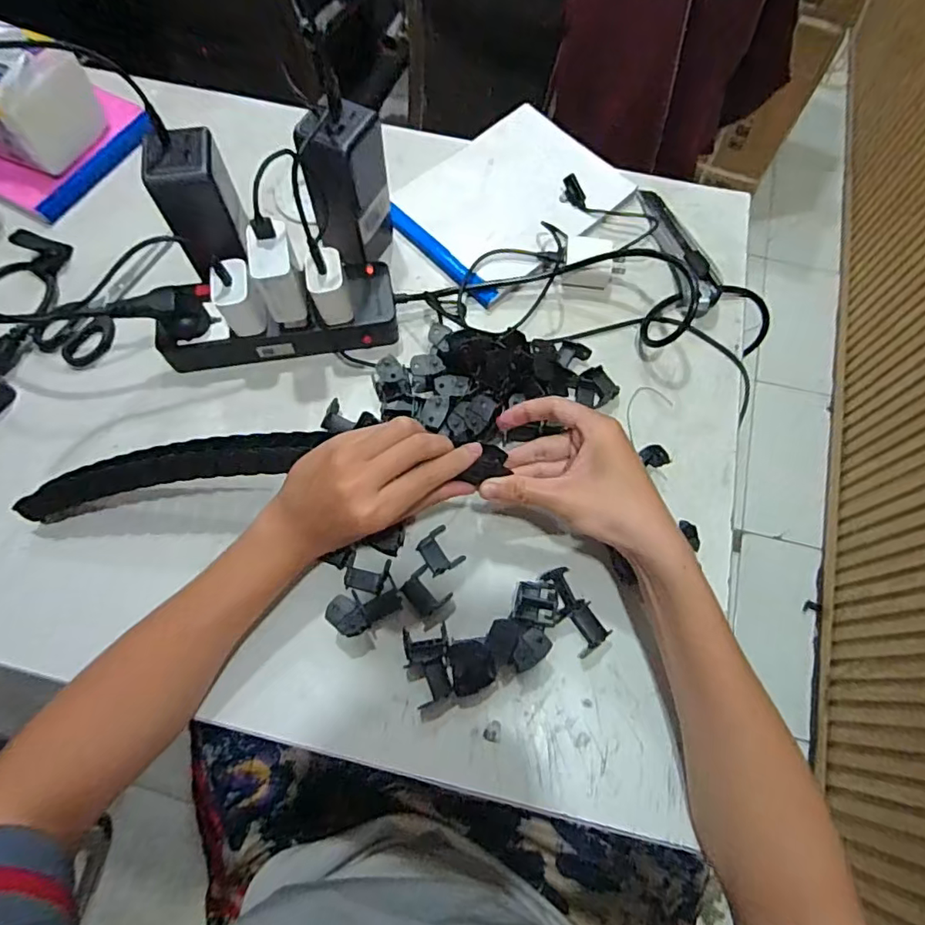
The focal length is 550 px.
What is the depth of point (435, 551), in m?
0.420
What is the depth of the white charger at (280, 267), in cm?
43.6
